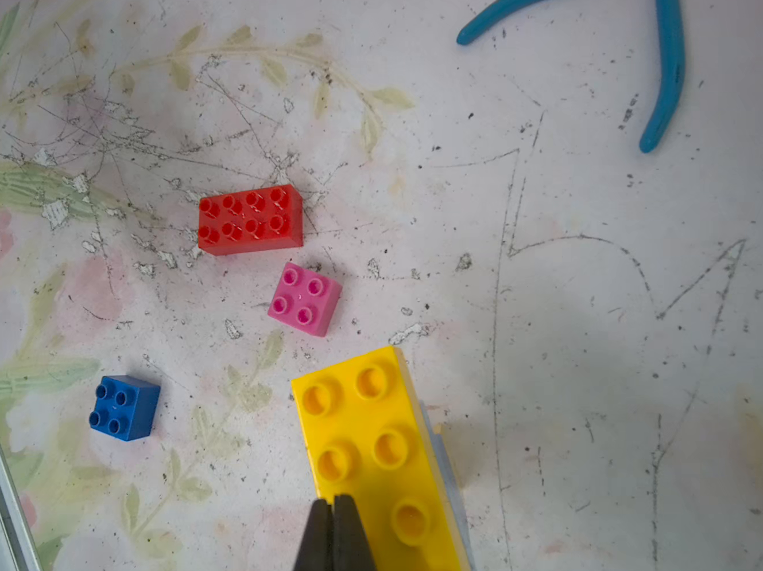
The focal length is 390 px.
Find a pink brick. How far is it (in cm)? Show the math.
Position in the image: (307, 294)
Edge pixels: (276, 289), (333, 311)
Span in the image = √((333 − 276)² + (311 − 289)²) = 61 px
Actual span ≈ 3.5 cm
Depth = focal length × actual span ÷ span in the image = 390 × 3.5 ÷ 61 = 22.4 cm
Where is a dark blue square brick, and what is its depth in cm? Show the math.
Position in the image: (127, 397)
Edge pixels: (96, 400), (154, 415)
Span in the image = √((154 − 96)² + (415 − 400)²) = 60 px
Actual span ≈ 3.6 cm
Depth = focal length × actual span ÷ span in the image = 390 × 3.6 ÷ 60 = 23.4 cm
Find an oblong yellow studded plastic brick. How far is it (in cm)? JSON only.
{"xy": [368, 442], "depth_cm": 10.2}
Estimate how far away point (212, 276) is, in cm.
26.0
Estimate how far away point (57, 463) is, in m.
0.28
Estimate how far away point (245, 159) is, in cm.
26.5
